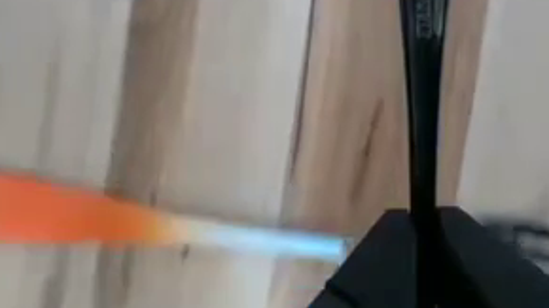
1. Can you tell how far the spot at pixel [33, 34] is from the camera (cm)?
16.3
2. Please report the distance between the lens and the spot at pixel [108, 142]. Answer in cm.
16.4
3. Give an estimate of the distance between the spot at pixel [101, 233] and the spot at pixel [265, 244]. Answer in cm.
4.2
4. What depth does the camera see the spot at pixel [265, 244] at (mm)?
160
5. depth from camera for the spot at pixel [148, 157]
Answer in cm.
16.3
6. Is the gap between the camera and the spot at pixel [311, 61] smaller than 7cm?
No.
